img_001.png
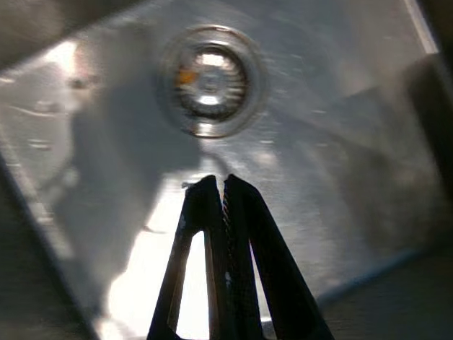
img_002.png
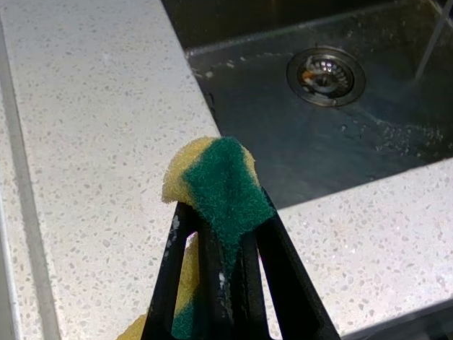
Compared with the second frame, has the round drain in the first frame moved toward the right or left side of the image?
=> left
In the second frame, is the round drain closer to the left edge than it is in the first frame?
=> no
